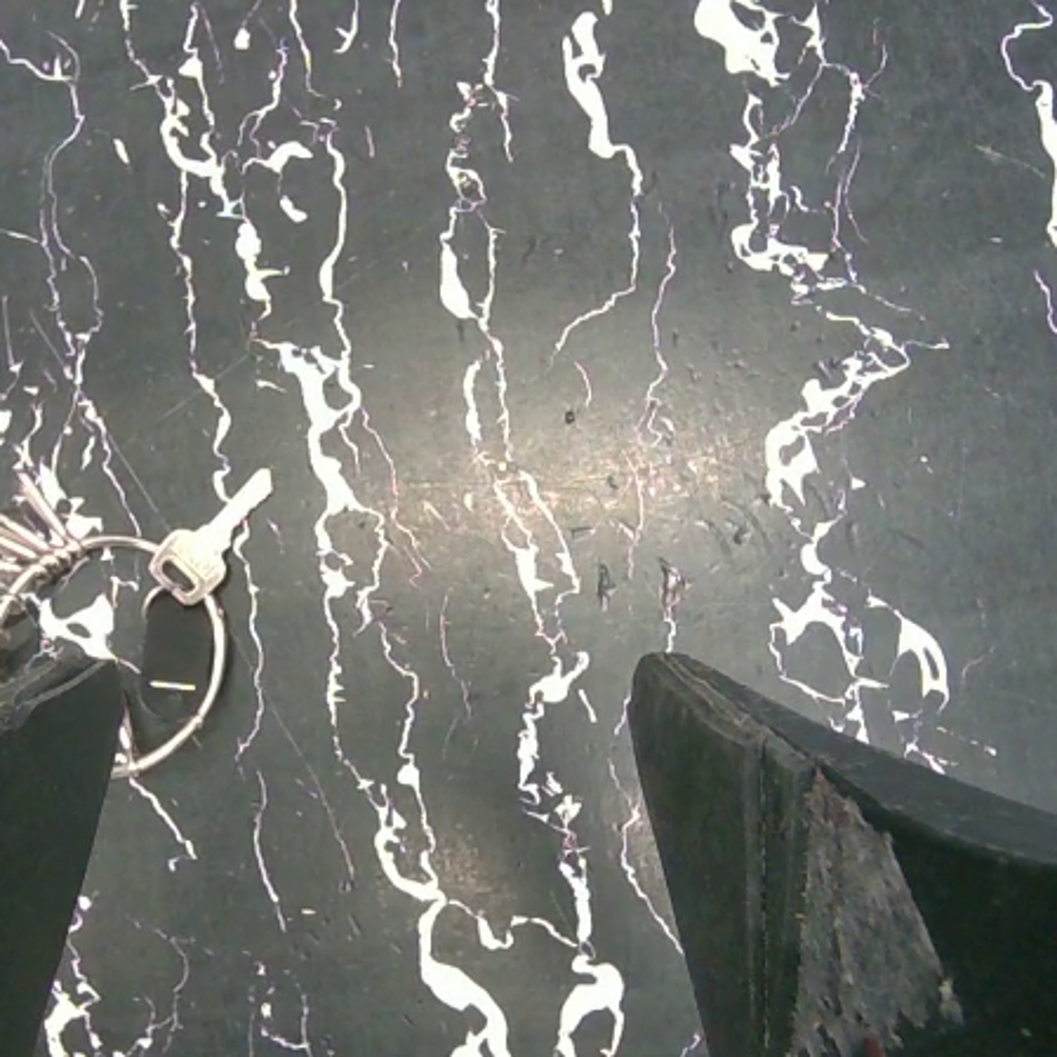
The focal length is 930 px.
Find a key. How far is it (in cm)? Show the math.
Pixel: (187, 563)
Endpoints: (167, 587), (271, 482)
Size in pixels = √((271 - 167)² + (587 - 482)²) = 148 px
Actual size ≈ 5.1 cm
Distance from the camera = focal length · actual size / size in pixels = 930 · 5.1 / 148 = 32.0 cm
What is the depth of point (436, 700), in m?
0.310
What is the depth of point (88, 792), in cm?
13.1
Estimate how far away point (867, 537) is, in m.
0.296
